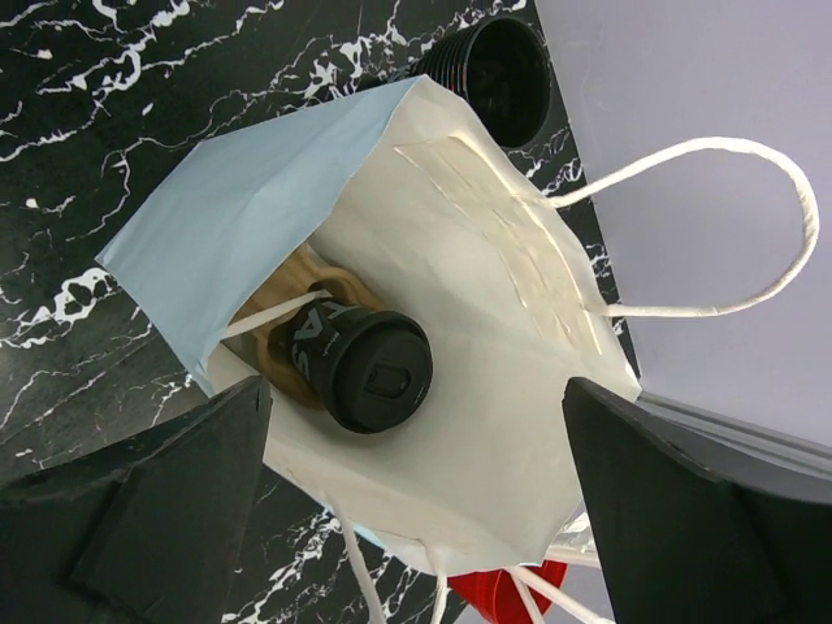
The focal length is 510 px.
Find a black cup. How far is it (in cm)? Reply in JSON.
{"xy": [492, 64], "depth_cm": 40.0}
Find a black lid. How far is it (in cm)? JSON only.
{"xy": [399, 382], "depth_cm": 31.3}
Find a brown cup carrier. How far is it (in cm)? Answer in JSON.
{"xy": [302, 276], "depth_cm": 33.8}
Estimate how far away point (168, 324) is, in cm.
16.9
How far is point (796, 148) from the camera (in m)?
0.46
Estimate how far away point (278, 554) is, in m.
0.47
